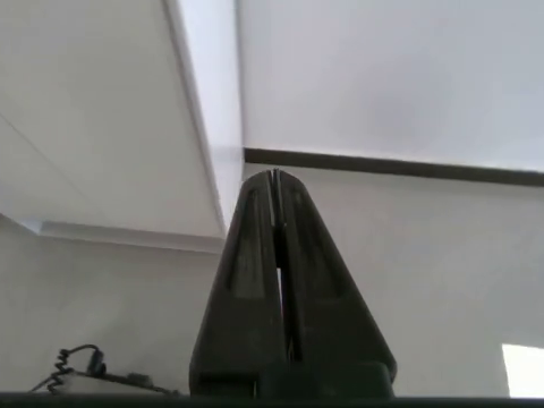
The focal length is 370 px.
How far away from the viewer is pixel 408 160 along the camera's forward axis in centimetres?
100.9

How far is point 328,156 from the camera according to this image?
3.275 ft

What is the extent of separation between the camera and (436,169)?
1012mm

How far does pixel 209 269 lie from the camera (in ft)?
3.00

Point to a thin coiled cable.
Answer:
(62,365)

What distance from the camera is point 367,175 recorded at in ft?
3.29

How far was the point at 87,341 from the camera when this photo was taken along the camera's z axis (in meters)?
0.85
